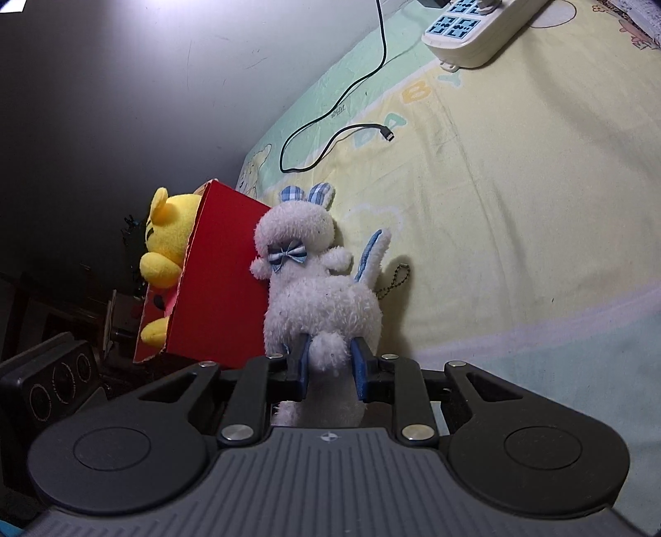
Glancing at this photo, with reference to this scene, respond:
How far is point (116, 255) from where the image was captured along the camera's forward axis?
4.471ft

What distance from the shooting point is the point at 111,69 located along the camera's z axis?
0.48 meters

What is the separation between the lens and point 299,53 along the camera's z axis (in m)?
0.52

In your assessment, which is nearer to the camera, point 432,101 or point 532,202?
point 532,202

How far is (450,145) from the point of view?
0.785 ft

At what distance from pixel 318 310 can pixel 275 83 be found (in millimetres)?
633

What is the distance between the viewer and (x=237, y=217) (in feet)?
1.07

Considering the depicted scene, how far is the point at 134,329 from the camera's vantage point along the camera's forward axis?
123.9 cm

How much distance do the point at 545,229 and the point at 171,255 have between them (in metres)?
0.31

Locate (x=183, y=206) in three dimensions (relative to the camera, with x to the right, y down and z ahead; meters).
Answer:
(-0.157, -0.064, 0.295)

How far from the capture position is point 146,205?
99.1 centimetres

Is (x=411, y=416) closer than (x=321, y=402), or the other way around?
(x=411, y=416)

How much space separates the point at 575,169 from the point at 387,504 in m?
0.21

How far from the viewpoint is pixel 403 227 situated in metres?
0.25

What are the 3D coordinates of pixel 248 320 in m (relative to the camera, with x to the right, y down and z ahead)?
(-0.083, 0.053, 0.297)

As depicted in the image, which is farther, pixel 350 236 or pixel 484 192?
pixel 350 236

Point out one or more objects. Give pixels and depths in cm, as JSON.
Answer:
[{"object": "yellow plush", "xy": [165, 235], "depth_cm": 27.3}, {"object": "held rabbit", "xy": [322, 313], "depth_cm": 14.1}, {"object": "red box", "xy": [218, 284], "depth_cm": 28.6}]

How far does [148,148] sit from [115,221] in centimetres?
54.0
